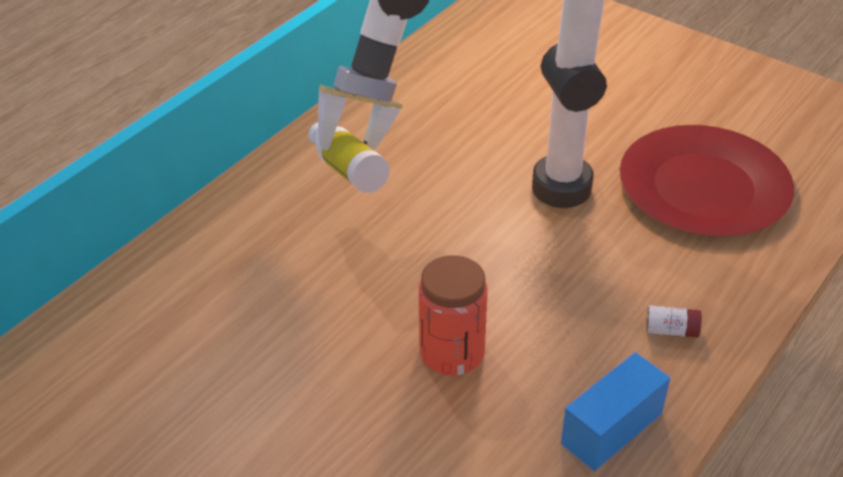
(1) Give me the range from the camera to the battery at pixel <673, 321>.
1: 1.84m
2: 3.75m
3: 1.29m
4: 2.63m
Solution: 3
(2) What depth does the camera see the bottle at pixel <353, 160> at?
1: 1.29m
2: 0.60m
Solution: 1
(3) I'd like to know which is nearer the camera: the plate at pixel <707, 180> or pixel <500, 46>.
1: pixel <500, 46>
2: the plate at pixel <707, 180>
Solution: 2
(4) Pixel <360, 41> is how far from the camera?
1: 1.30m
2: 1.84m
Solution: 1
